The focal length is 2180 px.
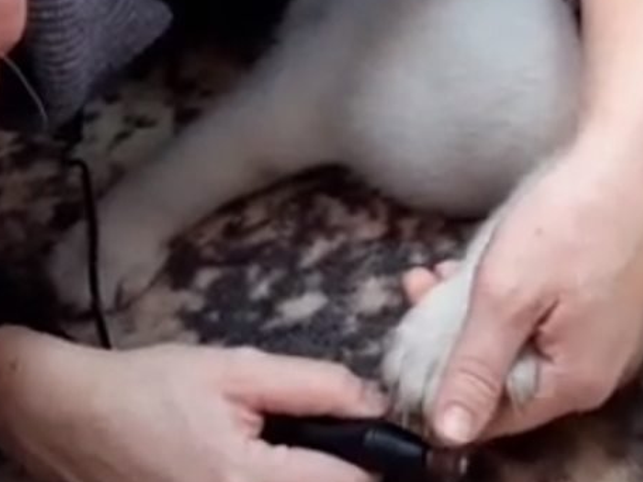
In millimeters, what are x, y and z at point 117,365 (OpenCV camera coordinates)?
(-93, 57, 992)

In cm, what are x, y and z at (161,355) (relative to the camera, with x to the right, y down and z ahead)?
(-7, 5, 98)

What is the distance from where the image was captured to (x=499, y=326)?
0.87 metres

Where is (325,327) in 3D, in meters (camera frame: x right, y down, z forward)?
(0.00, 0.04, 1.06)

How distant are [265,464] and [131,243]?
24 cm

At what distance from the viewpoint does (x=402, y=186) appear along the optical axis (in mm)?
1089

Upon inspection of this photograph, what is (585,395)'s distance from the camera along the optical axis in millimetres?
908

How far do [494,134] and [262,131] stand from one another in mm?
141

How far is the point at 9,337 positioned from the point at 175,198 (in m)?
0.15

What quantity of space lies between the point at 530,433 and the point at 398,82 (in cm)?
20

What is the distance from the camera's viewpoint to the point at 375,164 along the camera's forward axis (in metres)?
1.09

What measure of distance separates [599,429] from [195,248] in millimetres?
270

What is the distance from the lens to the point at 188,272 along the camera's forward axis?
113 cm

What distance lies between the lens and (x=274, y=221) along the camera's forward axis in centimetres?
114

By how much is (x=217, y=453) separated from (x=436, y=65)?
0.24 metres

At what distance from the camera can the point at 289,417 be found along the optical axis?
0.95m

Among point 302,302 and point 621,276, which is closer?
point 621,276

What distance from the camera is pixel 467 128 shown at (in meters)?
1.05

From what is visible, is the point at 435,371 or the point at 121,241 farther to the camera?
the point at 121,241

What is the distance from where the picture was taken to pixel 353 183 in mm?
1135
